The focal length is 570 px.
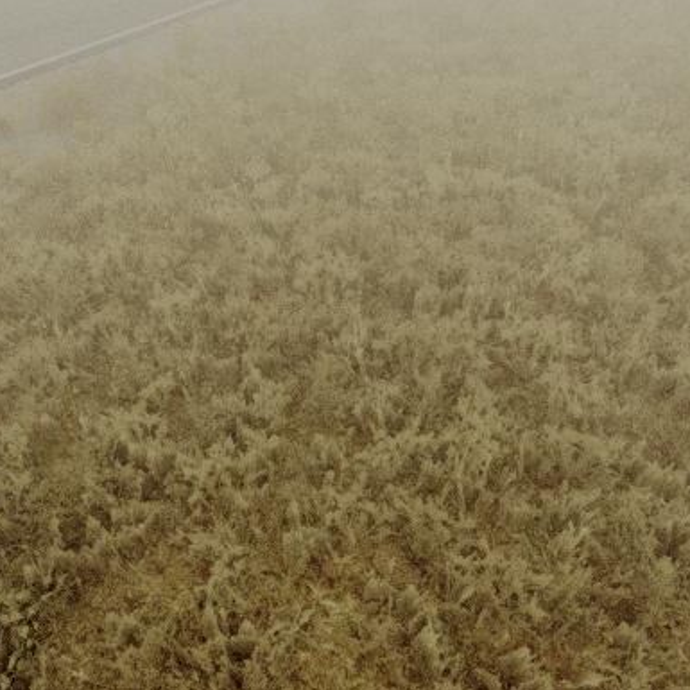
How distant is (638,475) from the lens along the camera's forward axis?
14.8 ft

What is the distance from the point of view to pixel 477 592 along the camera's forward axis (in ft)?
11.9

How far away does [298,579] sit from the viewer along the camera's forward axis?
152 inches

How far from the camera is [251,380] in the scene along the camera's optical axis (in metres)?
4.92

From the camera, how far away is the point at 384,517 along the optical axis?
382 centimetres

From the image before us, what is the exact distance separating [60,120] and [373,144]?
206 inches

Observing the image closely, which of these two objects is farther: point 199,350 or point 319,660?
point 199,350

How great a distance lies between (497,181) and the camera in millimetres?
6957

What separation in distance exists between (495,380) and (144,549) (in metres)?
3.25

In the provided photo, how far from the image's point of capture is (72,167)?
23.0 ft

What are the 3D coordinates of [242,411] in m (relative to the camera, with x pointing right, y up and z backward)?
(-0.86, -0.55, -4.66)

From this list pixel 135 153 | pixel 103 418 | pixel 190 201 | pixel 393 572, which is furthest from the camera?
pixel 135 153

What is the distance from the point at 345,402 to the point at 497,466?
1.28m

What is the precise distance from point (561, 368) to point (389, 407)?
1394 millimetres

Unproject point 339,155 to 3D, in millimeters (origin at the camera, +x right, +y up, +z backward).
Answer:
(-105, 2346, -7200)

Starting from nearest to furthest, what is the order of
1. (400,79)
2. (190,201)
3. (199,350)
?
(199,350) < (190,201) < (400,79)

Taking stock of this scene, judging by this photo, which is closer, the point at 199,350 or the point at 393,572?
the point at 393,572

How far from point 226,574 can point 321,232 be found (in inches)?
149

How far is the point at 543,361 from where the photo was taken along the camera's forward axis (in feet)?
17.9

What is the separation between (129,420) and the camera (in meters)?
4.28

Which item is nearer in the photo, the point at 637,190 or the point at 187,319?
the point at 187,319

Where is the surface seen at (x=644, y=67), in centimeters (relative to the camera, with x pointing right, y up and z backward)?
(456, 430, -964)

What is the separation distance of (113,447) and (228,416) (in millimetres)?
939
